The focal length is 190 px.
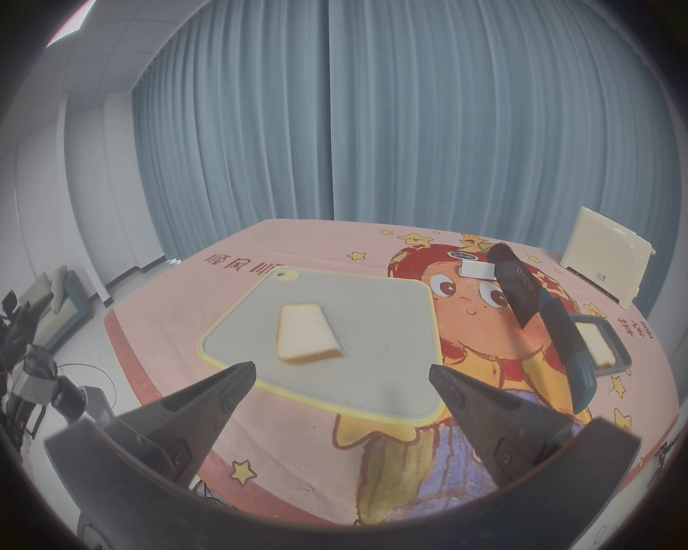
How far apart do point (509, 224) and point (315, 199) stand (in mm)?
1074

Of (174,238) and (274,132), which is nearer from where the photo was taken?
(274,132)

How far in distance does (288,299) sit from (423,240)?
0.335 metres

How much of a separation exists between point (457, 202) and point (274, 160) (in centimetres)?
109.2

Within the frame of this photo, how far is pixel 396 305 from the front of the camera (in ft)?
0.734

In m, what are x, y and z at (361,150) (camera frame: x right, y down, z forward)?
(0.087, -0.641, 0.845)

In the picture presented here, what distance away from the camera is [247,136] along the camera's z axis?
0.982 meters

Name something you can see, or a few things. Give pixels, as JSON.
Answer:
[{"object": "dark tray", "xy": [623, 353]}]

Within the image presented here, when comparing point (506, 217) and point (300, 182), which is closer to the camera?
point (506, 217)

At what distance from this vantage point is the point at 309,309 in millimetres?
210

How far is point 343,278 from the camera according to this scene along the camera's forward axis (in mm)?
285

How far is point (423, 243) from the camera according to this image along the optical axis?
1.319 feet

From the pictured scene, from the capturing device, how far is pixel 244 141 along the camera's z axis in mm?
993

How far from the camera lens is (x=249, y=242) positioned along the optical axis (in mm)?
454

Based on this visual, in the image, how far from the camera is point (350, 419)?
0.389 ft

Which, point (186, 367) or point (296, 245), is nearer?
point (186, 367)

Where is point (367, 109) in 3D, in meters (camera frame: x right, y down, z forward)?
(0.111, -0.814, 0.717)

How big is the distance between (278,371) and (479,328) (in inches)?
8.66
